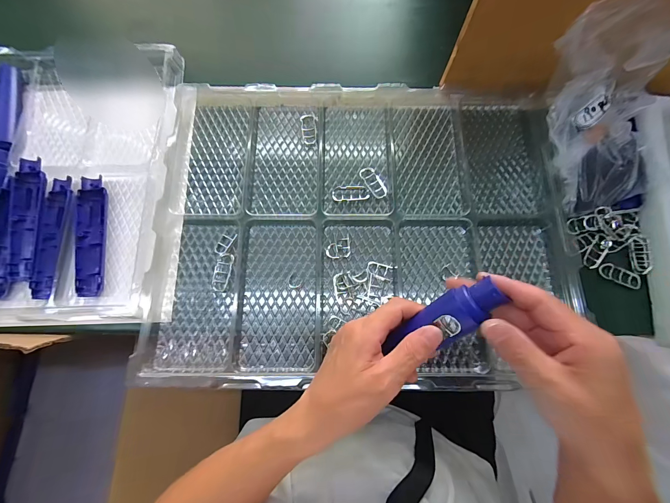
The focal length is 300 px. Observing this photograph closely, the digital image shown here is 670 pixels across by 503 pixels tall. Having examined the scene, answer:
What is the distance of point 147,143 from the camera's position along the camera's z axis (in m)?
0.457

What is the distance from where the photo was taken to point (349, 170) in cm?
45.6

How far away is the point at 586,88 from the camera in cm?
41.1

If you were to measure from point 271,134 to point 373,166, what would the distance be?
0.166m

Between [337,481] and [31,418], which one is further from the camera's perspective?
[31,418]

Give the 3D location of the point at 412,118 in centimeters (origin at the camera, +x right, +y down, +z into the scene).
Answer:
(12.3, -21.2, 48.0)

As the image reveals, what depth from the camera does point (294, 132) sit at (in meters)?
0.471

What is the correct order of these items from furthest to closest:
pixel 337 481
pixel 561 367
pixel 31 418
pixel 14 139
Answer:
pixel 31 418 → pixel 14 139 → pixel 337 481 → pixel 561 367

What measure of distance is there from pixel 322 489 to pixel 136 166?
0.498 m

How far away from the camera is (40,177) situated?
16.71 inches

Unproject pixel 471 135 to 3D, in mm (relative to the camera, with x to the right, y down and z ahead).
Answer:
(213, -182, 472)

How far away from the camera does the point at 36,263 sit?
40.3 centimetres

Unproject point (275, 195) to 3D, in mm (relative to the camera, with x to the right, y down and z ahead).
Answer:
(-87, -83, 443)

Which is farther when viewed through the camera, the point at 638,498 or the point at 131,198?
the point at 131,198

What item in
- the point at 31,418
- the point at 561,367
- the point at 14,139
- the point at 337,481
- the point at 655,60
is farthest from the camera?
the point at 31,418

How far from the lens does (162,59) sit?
1.559 ft

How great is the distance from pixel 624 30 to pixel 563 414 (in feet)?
1.482

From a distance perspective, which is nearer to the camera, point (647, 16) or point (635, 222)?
point (647, 16)

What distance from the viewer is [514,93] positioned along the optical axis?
1.560 feet

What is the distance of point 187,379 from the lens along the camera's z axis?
0.343 metres

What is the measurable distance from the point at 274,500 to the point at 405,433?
204 millimetres

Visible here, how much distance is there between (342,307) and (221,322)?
0.521ft

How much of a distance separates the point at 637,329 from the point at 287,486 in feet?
1.600
